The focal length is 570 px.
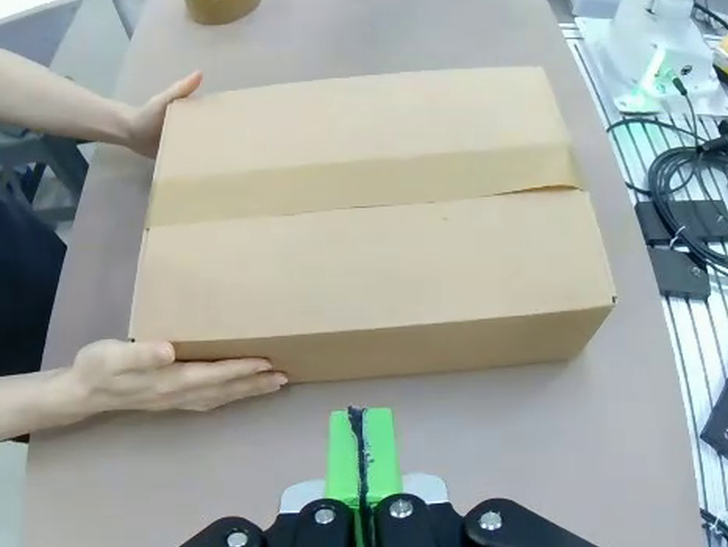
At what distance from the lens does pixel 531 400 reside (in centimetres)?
44.9

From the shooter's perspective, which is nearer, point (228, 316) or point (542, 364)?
point (228, 316)

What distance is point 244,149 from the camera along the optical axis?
0.464 meters

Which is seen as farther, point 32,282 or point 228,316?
point 32,282

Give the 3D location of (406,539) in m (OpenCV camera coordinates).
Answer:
(0.008, 0.048, 0.094)

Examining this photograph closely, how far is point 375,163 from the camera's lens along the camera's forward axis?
447 mm

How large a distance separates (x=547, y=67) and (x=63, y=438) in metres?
0.670

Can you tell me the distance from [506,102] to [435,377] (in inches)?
9.65

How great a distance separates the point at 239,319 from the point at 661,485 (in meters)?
0.366

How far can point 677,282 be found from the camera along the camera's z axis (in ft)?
2.092

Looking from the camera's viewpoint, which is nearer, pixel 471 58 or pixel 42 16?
pixel 471 58

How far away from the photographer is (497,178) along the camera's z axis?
431 millimetres

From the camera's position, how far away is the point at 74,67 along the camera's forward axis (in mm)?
2134

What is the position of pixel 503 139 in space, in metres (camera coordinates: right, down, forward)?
(0.117, -0.110, 0.451)

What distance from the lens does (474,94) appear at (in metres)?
0.479

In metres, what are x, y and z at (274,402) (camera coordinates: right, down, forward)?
(-0.075, 0.108, 0.460)

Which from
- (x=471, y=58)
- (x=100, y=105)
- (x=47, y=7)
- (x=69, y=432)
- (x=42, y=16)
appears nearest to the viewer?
(x=69, y=432)

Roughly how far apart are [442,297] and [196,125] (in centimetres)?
27.2

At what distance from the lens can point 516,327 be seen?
15.53 inches

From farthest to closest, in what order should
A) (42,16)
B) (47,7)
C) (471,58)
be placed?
1. (42,16)
2. (47,7)
3. (471,58)

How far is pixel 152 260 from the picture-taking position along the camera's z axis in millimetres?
412

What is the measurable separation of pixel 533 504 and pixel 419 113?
336mm

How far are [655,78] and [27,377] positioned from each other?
91.2cm
